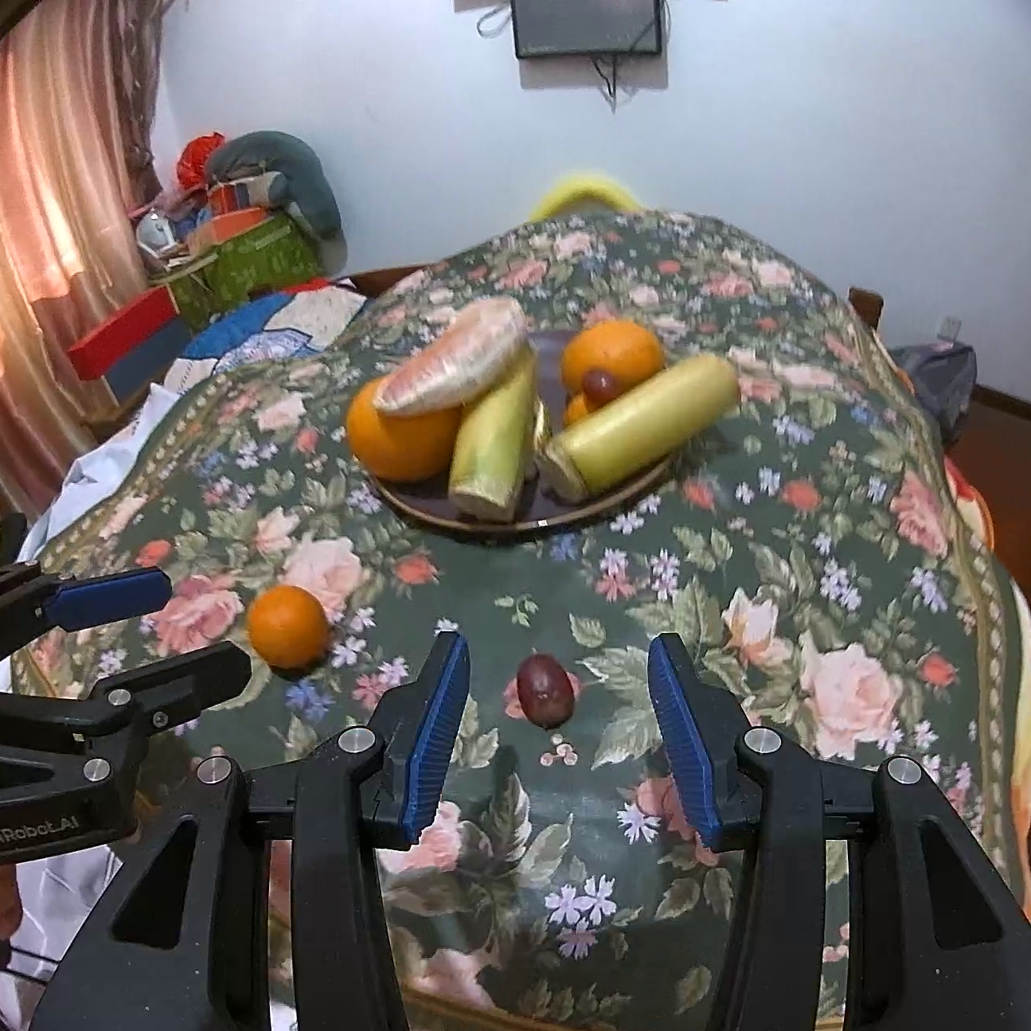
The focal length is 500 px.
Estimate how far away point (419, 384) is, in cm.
22.0
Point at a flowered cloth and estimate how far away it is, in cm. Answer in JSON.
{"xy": [806, 548], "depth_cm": 22.6}
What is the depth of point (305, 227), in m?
1.298
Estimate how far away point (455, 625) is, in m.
0.203
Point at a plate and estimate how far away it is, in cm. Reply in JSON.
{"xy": [425, 501], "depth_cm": 25.6}
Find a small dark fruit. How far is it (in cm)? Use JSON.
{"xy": [544, 691], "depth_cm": 16.9}
